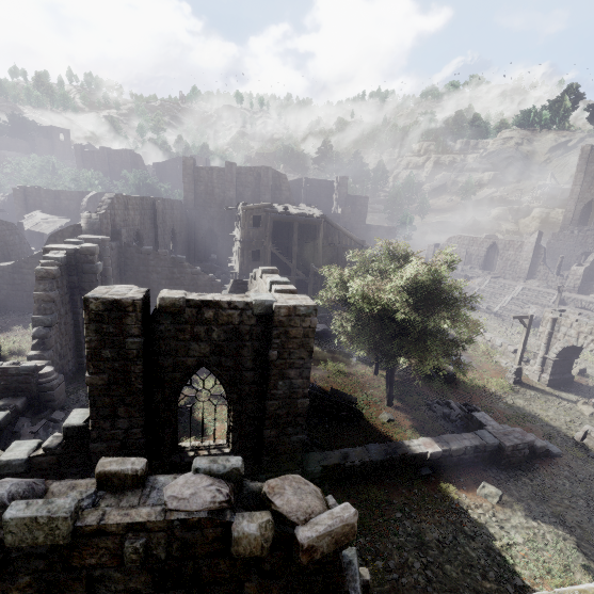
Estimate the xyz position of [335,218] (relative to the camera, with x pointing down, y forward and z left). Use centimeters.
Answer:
(-1000, 4341, -494)

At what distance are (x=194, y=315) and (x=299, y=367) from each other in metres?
3.40

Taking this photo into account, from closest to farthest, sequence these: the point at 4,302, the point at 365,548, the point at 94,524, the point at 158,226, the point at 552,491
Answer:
1. the point at 94,524
2. the point at 365,548
3. the point at 552,491
4. the point at 4,302
5. the point at 158,226

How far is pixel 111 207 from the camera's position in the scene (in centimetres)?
2554

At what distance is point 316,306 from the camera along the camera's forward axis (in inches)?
391

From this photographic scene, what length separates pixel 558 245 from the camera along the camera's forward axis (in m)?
51.6

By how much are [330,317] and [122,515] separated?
27.7 meters

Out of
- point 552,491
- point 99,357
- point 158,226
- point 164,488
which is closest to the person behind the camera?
point 164,488

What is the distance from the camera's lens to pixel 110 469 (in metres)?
3.62

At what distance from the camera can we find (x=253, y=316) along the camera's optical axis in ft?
32.5

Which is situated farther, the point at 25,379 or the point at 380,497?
the point at 25,379

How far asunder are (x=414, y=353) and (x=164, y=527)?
1243 cm

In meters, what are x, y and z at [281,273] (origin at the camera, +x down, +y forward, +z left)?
(-2.19, 32.14, 1.45)

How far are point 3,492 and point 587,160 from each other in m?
70.6

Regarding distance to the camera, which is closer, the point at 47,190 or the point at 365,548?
the point at 365,548

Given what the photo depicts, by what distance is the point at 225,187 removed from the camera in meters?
42.1

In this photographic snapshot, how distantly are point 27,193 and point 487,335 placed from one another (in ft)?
173

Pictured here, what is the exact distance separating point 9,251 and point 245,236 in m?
19.3

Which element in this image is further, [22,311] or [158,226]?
[158,226]

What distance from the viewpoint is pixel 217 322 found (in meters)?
9.71

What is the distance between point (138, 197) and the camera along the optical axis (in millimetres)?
29559

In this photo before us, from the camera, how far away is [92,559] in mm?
3348

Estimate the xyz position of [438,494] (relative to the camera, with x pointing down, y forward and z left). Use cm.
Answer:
(716, 1197, -516)
